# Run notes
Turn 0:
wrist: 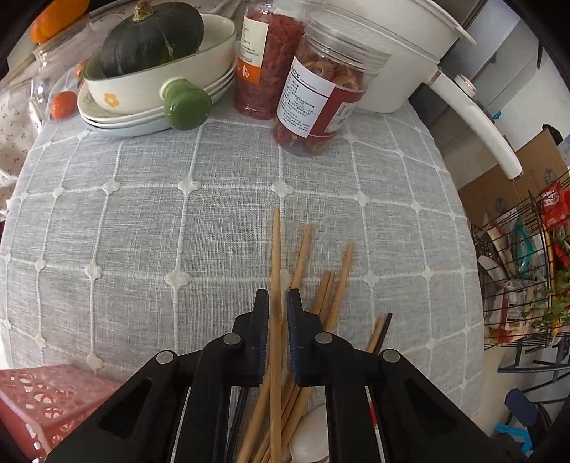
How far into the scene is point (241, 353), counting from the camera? 73 millimeters
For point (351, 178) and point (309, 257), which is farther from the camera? point (351, 178)
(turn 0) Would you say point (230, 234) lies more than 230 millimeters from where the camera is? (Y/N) N
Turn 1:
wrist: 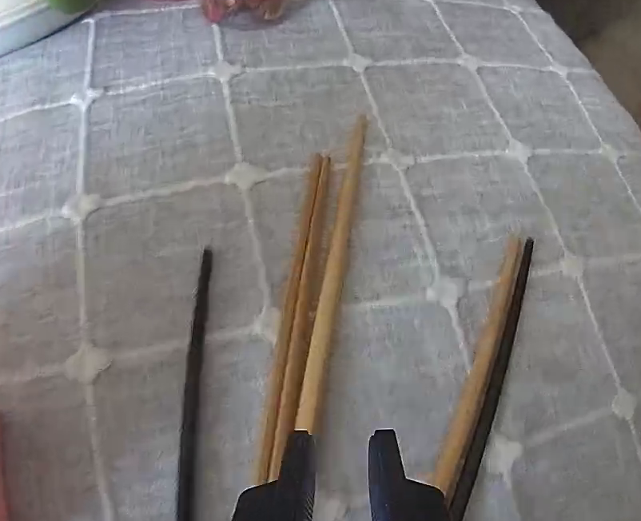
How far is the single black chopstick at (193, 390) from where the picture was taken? 166 millimeters
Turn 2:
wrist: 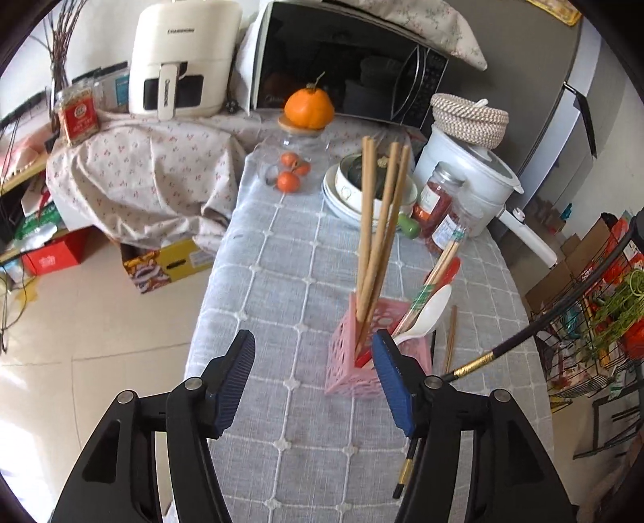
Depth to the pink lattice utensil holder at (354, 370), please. 172 millimeters
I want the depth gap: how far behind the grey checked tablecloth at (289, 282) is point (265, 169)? 91 millimeters
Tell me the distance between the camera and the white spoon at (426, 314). 196 millimeters
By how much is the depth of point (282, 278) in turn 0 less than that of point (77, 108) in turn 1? 70 millimeters
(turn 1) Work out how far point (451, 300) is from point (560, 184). 106 millimeters
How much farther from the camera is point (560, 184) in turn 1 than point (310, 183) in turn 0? 63 millimeters
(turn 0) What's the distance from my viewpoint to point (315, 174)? 182 millimeters
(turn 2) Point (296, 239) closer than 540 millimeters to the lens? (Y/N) Y
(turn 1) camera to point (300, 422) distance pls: 162 millimeters
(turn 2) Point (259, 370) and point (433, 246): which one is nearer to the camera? point (259, 370)
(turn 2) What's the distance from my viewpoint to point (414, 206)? 425 millimeters
